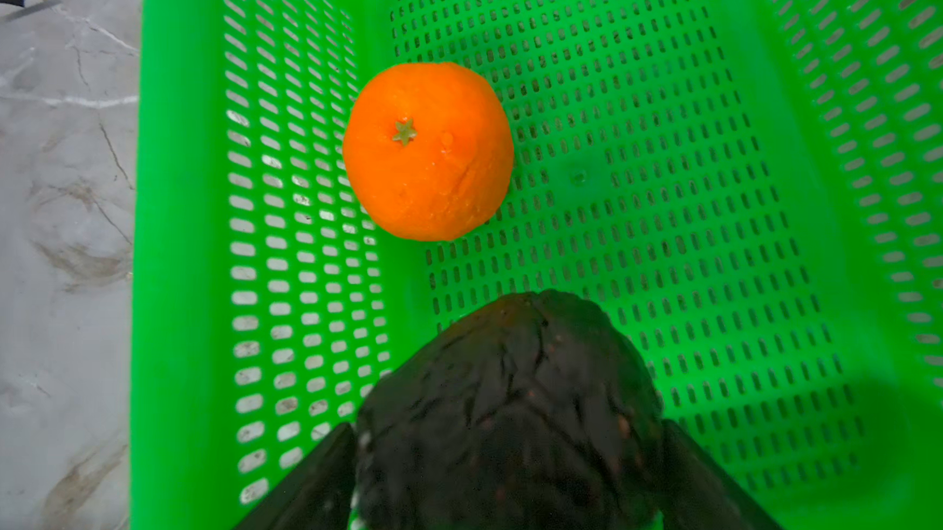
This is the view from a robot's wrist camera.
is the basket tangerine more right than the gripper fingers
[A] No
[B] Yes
[A]
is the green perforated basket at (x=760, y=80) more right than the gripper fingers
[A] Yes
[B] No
[A]
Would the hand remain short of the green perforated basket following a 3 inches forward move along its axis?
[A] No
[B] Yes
[B]
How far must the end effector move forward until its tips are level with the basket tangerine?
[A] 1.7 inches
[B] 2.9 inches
[B]
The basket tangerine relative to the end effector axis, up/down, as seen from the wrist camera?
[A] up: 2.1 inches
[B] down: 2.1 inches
[A]
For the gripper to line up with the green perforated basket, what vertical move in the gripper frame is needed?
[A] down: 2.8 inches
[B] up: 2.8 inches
[B]
